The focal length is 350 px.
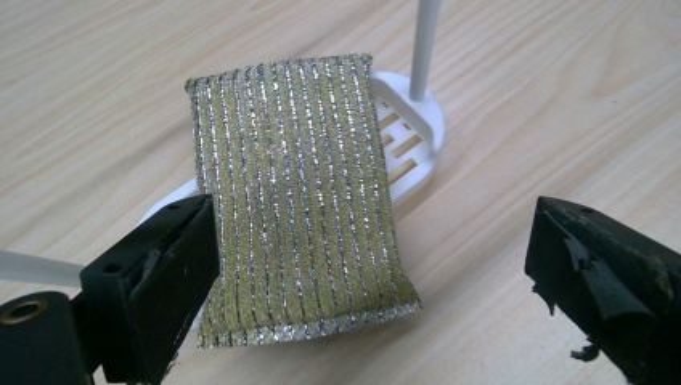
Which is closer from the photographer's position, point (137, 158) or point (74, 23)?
point (137, 158)

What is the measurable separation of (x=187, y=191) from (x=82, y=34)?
0.17m

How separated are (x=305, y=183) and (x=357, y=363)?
0.280 feet

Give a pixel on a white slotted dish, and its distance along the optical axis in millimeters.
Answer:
(410, 137), 181 millimeters

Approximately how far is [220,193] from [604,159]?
195 millimetres

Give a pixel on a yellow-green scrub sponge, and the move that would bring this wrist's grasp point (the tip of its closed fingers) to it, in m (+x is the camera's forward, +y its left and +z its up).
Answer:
[297,193], offset (0.046, 0.029, 0.007)

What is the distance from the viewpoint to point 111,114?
0.22 meters

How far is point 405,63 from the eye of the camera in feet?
0.70

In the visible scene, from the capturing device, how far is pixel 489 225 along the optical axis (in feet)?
0.57

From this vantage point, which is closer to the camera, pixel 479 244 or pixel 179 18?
pixel 479 244

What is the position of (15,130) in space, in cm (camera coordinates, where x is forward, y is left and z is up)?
(22.2, 20.9, 4.0)

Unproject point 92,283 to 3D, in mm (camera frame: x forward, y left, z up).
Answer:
(59, 42, -15)

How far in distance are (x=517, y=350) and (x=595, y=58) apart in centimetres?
17.1

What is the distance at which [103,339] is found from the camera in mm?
61

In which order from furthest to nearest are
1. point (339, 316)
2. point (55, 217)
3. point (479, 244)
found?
point (55, 217), point (479, 244), point (339, 316)

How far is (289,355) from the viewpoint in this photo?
0.531 ft

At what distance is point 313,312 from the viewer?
0.14 m

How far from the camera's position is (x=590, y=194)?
174 millimetres

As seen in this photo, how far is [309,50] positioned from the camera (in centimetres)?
22.2
